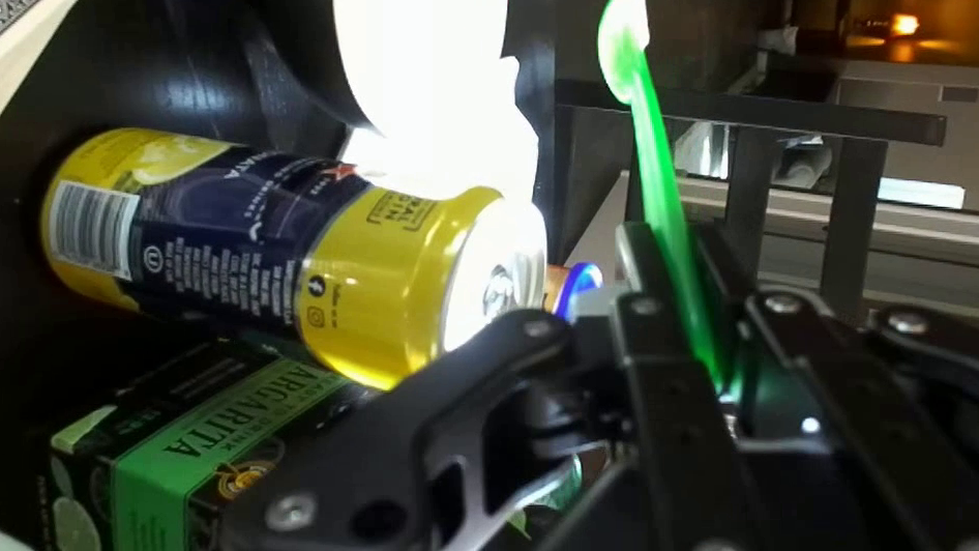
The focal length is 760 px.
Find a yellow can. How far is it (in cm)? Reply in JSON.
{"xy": [198, 228], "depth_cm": 20.1}
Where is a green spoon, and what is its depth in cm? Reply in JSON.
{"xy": [662, 194], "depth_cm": 16.1}
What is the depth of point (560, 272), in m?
0.48
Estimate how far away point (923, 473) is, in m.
0.08
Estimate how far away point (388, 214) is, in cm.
18.6
